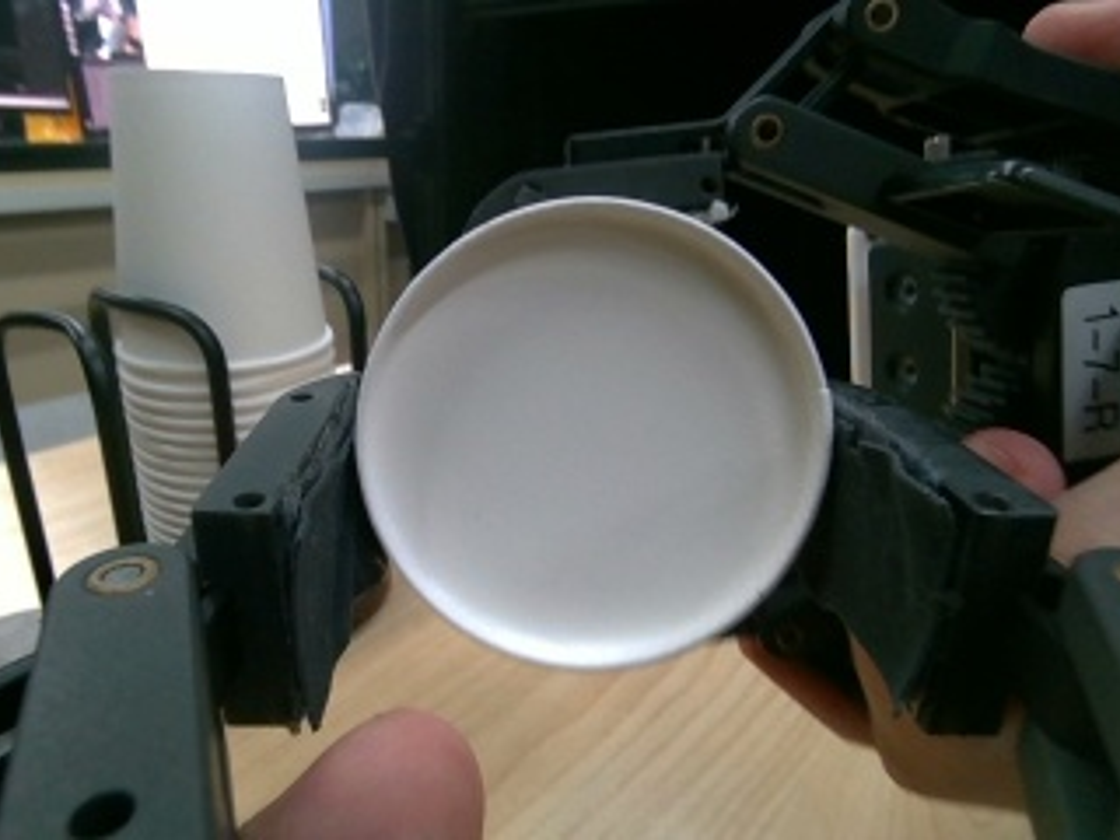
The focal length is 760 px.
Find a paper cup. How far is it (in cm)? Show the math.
Pixel: (593, 428)
Edges: (488, 642), (698, 223)
Size in the image = √((698 - 488)² + (642 - 223)²) = 469 px
True size ≈ 5.5 cm
Depth = focal length · true size / size in the image = 760 · 5.5 / 469 = 8.9 cm
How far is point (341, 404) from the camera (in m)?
0.098
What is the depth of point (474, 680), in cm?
27.2
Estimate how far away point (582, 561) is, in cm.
8.9
